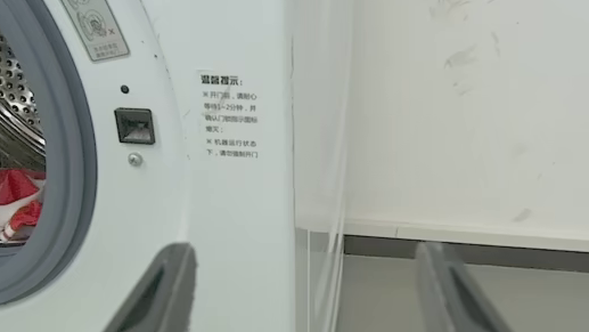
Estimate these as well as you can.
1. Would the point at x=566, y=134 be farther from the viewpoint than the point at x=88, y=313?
Yes
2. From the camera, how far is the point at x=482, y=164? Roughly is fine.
943 millimetres.
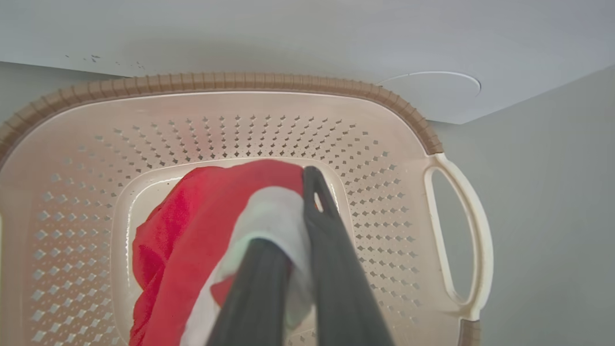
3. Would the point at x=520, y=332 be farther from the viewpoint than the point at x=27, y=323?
Yes
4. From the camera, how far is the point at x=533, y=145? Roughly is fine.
443 millimetres.
